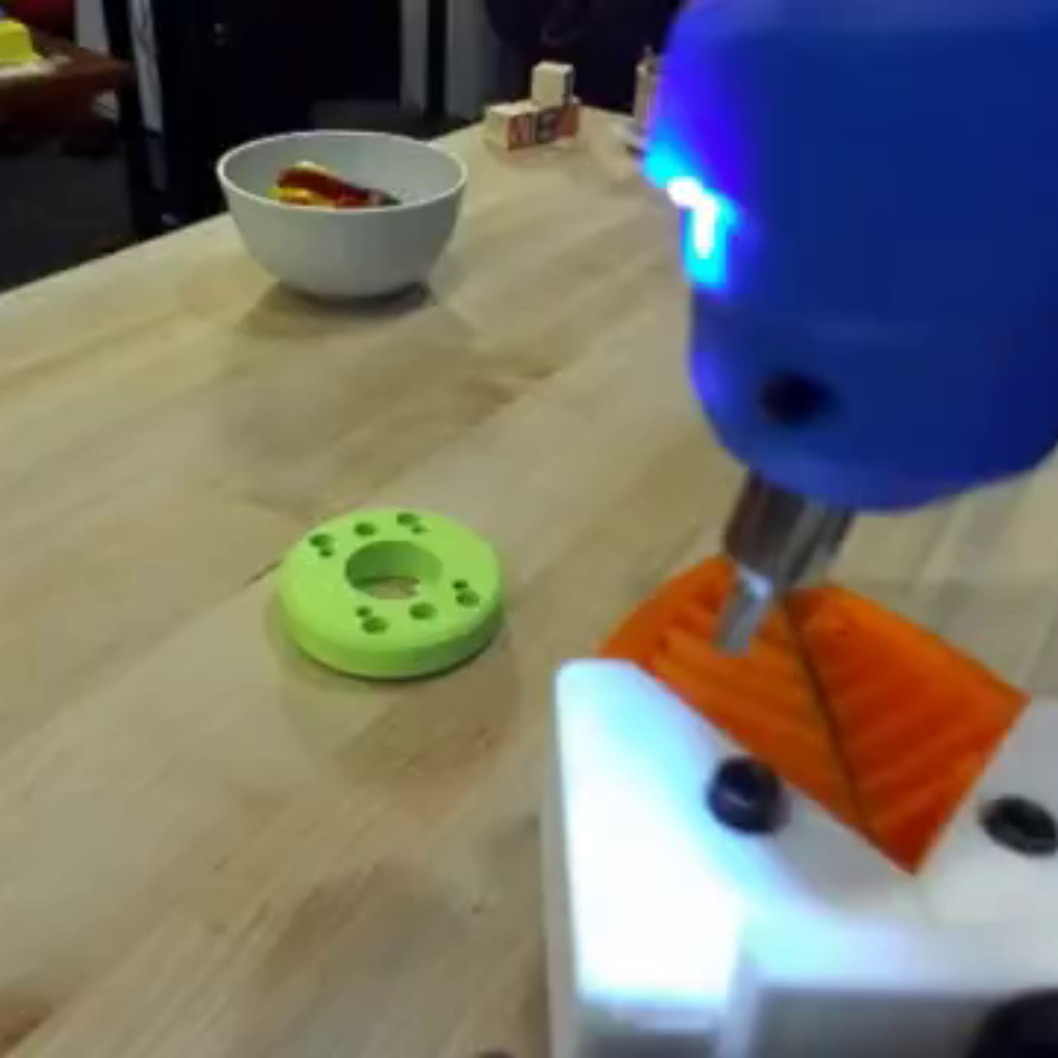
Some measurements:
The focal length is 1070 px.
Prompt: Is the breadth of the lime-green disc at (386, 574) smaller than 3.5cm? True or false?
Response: False.

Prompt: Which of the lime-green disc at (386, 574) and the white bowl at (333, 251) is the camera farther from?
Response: The white bowl.

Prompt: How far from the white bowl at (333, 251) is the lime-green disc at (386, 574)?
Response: 25.4cm.

